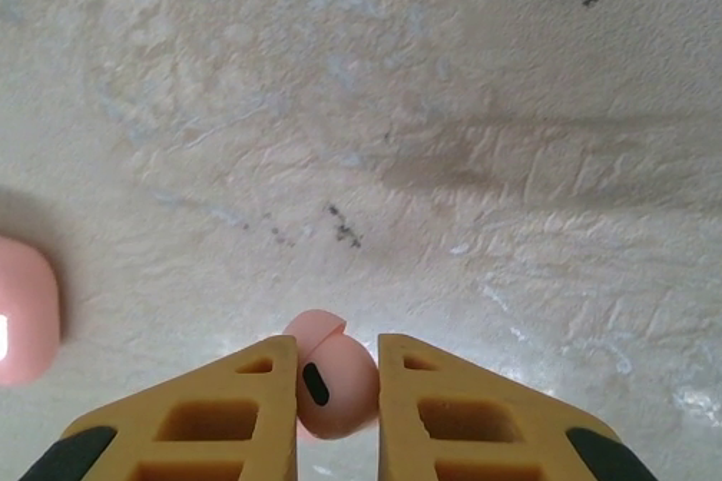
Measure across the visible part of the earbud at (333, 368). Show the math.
Real size ≈ 2.0 cm
Opposite edges: (324, 311), (344, 436)
Size in the image = √((344 − 324)² + (436 − 311)²) = 127 px
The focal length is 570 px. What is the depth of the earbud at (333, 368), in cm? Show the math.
Distance from the camera = focal length × real size / size in the image = 570 × 2.0 / 127 = 9.0 cm
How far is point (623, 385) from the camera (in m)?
0.12
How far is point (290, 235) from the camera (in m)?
0.14
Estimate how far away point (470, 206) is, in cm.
12.0
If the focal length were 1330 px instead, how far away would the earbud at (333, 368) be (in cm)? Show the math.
Distance from the camera = focal length × real size / size in the image = 1330 × 2.0 / 127 = 20.9 cm
